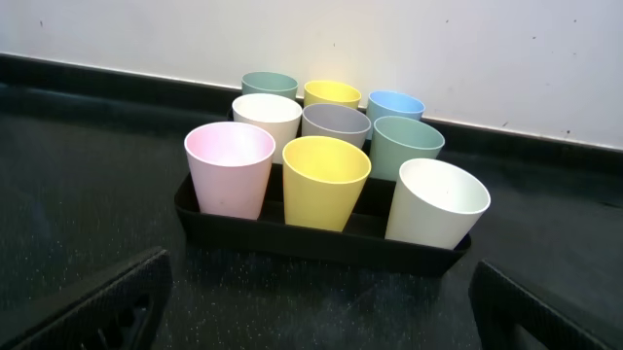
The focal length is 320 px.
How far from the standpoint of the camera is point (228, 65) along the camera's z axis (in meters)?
0.461

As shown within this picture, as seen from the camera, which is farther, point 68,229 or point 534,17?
point 534,17

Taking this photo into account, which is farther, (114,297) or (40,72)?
(40,72)

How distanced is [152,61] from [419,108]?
38.8 cm

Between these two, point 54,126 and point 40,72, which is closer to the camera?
point 54,126

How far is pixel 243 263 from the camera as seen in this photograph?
275mm

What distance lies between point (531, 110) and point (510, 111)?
0.031 m

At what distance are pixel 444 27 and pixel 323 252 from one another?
343 mm

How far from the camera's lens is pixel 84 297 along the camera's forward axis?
0.218 ft

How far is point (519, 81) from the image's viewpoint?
1.466 feet

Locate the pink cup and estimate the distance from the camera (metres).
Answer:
[231, 169], 0.242 metres

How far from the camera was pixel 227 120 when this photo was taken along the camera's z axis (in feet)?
1.575

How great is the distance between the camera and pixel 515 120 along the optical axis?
18.72 inches

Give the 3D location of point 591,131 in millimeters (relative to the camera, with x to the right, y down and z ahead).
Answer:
(439, -67, 478)

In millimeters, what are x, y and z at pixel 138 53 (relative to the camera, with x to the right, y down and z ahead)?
(-243, -179, 460)

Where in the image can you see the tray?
(321, 244)

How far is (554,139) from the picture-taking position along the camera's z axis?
18.92 inches

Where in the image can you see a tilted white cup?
(435,203)

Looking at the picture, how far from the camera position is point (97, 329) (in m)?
0.066

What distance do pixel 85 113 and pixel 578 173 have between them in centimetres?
76.0
